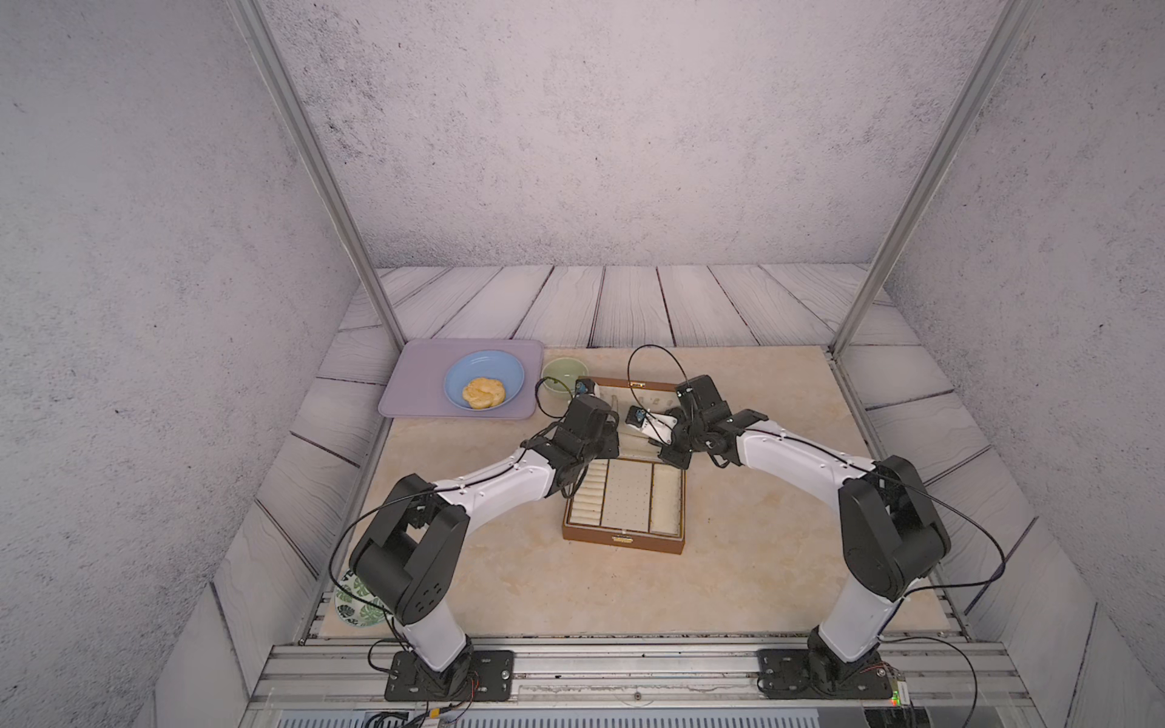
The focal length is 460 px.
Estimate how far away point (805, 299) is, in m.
1.153
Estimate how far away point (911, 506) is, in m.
0.492
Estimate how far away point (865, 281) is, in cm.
109.9
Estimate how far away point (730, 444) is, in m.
0.661
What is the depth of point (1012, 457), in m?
0.753
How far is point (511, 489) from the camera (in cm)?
56.8
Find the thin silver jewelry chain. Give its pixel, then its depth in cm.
(503, 539), 90.3 cm
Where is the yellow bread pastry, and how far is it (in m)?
(482, 392), 1.096 m
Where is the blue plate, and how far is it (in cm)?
(480, 363), 119.0 cm
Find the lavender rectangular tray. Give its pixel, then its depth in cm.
(426, 362), 120.8 cm
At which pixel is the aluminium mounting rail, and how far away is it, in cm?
(696, 674), 75.8 cm
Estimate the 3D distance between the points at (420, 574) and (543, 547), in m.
0.465
